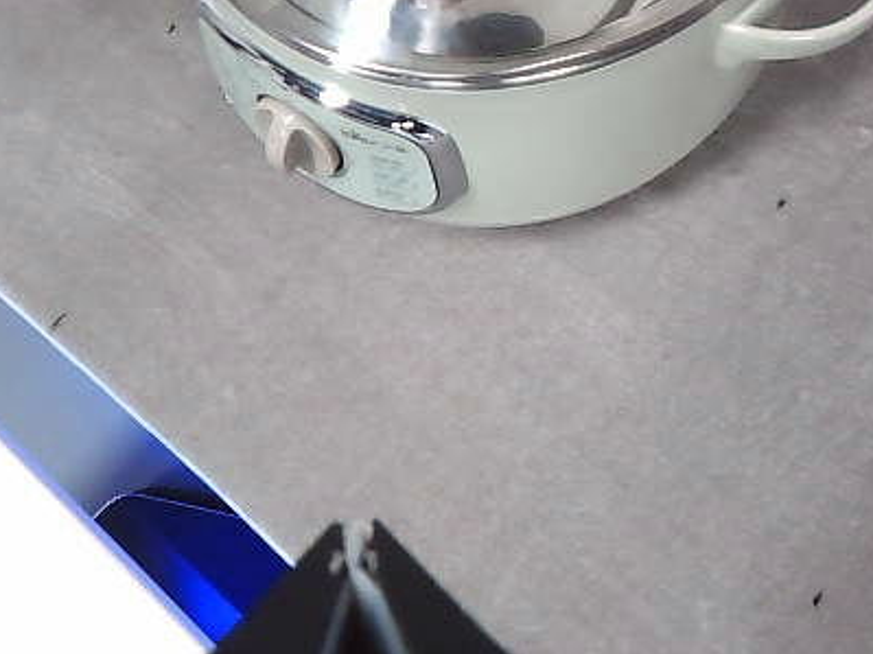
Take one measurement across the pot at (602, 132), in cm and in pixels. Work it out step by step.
Actual size ≈ 23.2 cm
Edges: (200, 31), (865, 31)
Apparent size = 865 - 200 = 665 px
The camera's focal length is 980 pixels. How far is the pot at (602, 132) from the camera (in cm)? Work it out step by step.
Distance = focal length * actual size / apparent size = 980 * 23.2 / 665 = 34.2 cm
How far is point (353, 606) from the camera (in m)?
0.11
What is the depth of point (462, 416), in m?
0.43
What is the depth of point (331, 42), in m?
0.33
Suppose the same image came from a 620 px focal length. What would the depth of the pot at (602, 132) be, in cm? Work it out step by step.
Distance = focal length * actual size / apparent size = 620 * 23.2 / 665 = 21.6 cm
